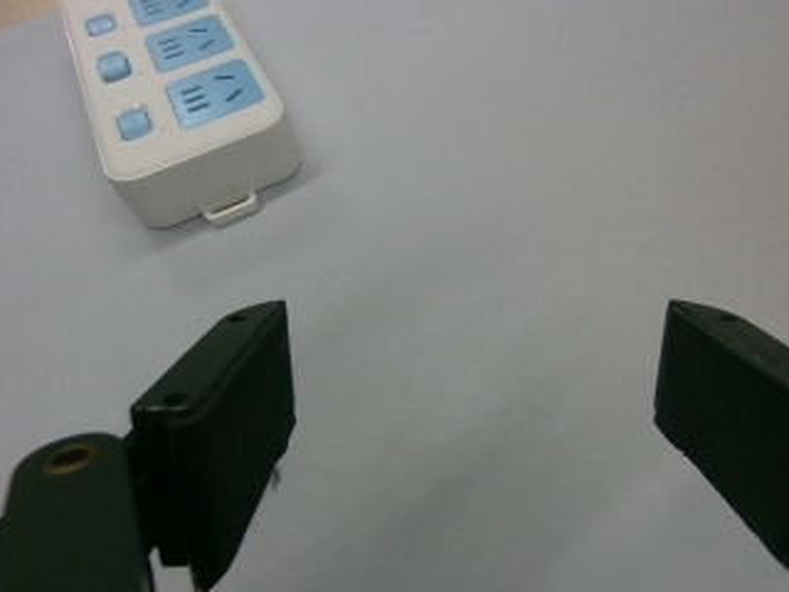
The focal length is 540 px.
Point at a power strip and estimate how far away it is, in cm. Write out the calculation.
Pixel: (193, 131)
Edges: (91, 126), (267, 79)
Apparent size = √((267 - 91)² + (126 - 79)²) = 182 px
Actual size ≈ 7.1 cm
Depth = focal length × actual size / apparent size = 540 × 7.1 / 182 = 21.1 cm
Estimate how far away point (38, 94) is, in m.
0.271
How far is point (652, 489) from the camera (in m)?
0.151
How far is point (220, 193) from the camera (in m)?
0.210
